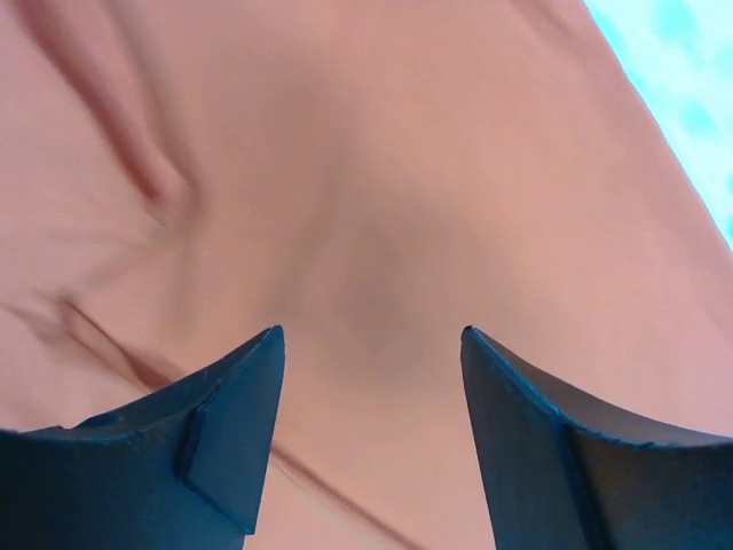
The range from the camera to the surface at (118, 424) is 69 mm.
Given the surface at (250, 34) and the surface at (441, 523), the farther one from the lens is the surface at (441, 523).
Between the surface at (406, 273) and the surface at (537, 471), the lens is nearest to the surface at (537, 471).
The depth of the surface at (538, 353) is 223 mm.
The surface at (406, 512) lies at roughly 247 mm from the camera.
